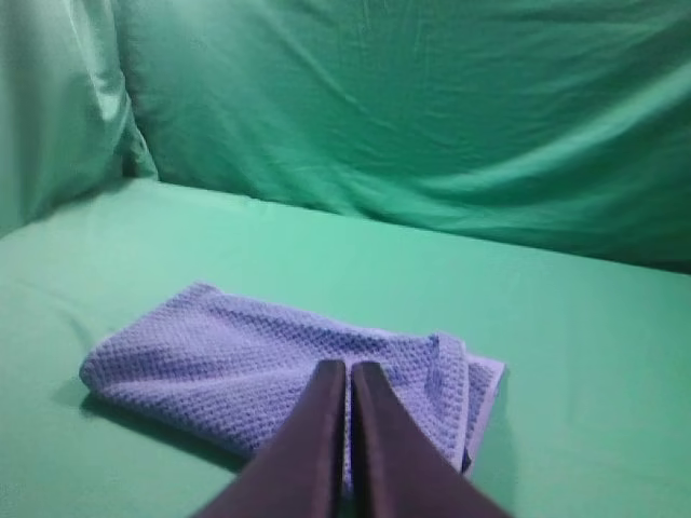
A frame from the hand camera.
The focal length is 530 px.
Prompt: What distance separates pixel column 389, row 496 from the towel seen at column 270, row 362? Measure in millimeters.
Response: around 507 millimeters

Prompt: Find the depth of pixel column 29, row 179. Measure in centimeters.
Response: around 94.4 centimeters

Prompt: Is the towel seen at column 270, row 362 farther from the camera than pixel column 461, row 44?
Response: no

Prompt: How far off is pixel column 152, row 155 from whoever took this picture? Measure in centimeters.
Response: around 111.0 centimeters

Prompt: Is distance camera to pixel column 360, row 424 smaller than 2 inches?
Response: no

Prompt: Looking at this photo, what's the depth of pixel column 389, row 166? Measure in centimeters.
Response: around 87.1 centimeters

